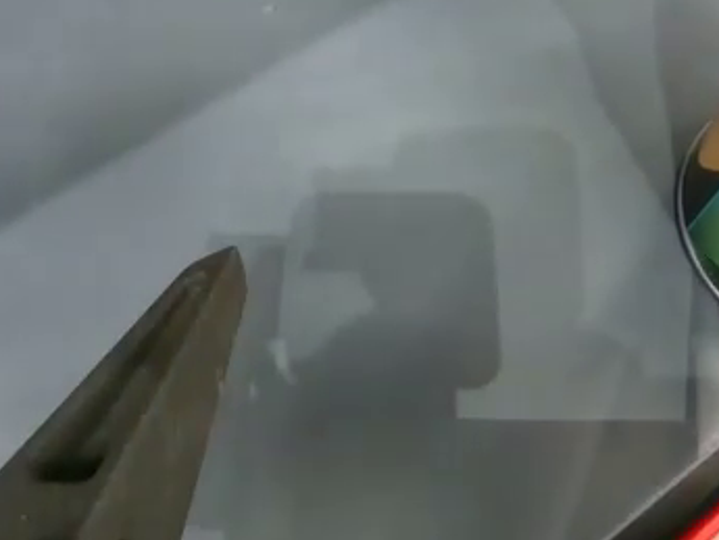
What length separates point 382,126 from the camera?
0.180 meters

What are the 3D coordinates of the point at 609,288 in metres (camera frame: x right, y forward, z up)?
(0.058, 0.154, -0.004)

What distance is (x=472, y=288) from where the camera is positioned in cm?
15.9

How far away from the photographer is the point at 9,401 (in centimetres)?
16.6

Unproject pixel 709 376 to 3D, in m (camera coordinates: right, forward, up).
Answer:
(0.077, 0.141, -0.023)

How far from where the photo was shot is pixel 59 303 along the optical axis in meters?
0.175

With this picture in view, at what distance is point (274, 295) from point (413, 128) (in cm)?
5.6

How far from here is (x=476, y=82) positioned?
0.181 meters

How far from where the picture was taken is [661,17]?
0.181 metres

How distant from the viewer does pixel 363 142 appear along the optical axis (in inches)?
7.06

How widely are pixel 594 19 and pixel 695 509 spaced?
12.9cm

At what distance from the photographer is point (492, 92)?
180mm

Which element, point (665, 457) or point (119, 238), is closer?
point (665, 457)

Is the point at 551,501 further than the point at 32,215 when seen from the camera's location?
No

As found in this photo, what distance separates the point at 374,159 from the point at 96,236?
71 millimetres

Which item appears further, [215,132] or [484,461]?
[215,132]

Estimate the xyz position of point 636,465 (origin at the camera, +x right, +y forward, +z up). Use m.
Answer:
(0.059, 0.137, -0.042)

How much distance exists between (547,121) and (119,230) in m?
0.110

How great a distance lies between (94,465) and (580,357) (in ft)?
0.335

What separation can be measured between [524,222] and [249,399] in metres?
0.076

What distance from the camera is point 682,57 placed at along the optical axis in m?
0.175
